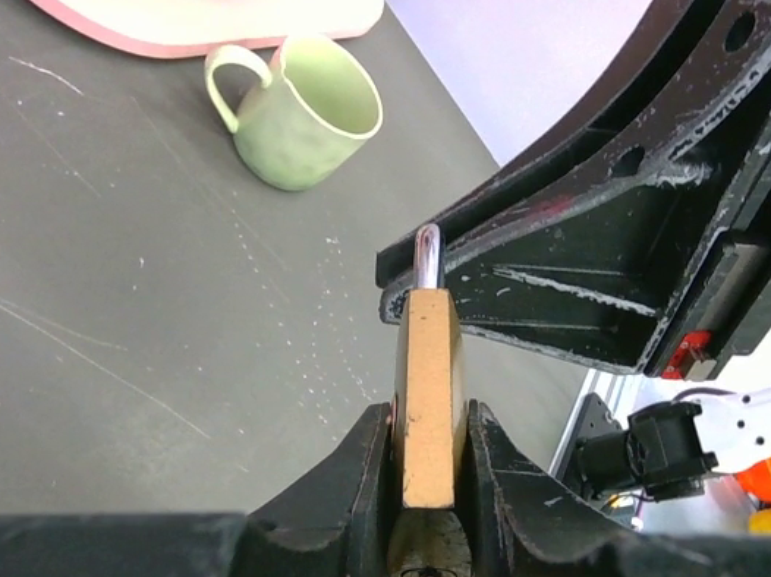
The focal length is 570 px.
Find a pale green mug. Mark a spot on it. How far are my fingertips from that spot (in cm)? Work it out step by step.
Where the fingertips would meet: at (431, 417), depth ≈ 14.9 cm
Pale green mug: at (295, 129), depth ≈ 40.4 cm
Ahead = object depth - fingertip depth = 40.4 - 14.9 = 25.5 cm
Right of the fingertips ≈ -9.5 cm
Down from the fingertips ≈ -17.1 cm
Total distance = √(ahead² + right² + down²) = √(25.5² + (-9.5)² + (-17.1)²) = 32.1 cm
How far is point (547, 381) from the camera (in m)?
0.645
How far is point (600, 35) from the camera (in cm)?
64.7
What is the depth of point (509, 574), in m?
0.076
